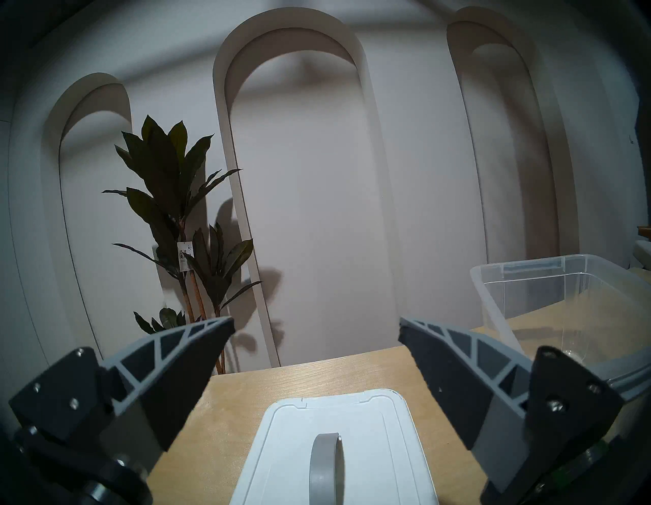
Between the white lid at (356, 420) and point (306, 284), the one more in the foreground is the white lid at (356, 420).
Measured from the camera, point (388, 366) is 1.4 feet away.
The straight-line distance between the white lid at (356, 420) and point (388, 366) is 0.4 feet.
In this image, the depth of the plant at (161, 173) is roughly 2.8 feet.
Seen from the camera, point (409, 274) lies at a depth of 4.4 feet.
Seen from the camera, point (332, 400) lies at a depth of 1.2 feet.
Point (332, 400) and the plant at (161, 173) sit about 3.1 feet from each other.
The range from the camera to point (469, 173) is 4.2 feet.
